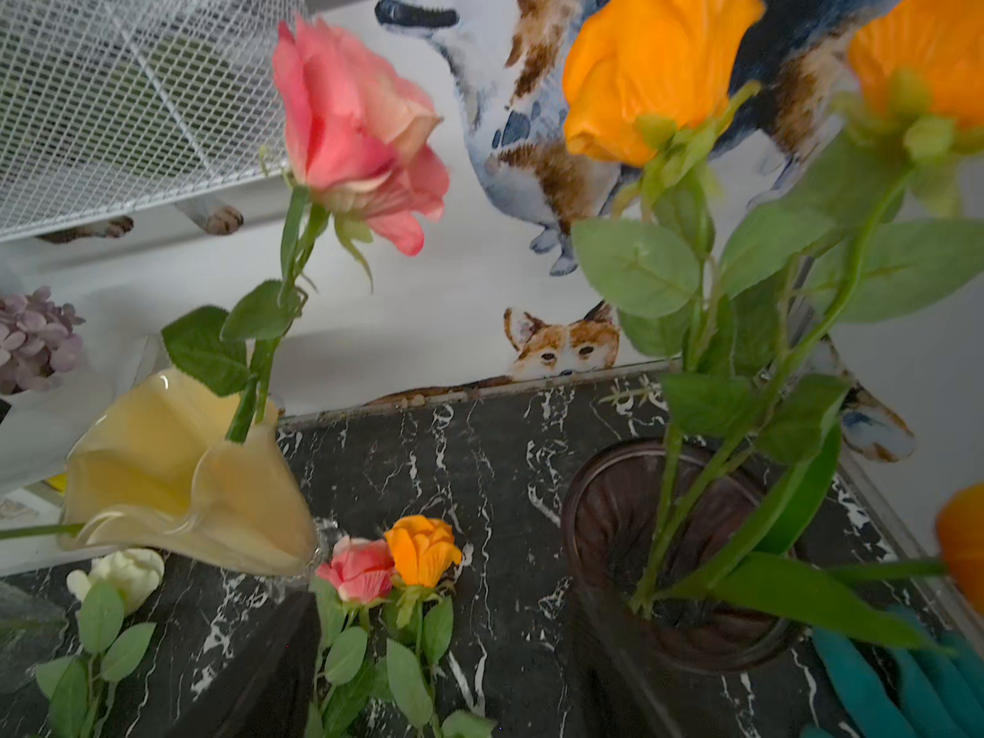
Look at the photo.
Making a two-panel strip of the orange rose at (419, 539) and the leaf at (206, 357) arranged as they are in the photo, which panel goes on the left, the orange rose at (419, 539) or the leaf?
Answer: the leaf
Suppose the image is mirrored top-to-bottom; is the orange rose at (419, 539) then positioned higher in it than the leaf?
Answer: yes
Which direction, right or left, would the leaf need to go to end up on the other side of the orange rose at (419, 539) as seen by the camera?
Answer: right
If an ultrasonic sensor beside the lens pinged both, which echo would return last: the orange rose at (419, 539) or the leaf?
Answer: the orange rose
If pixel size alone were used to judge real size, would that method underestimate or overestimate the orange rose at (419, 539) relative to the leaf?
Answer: underestimate
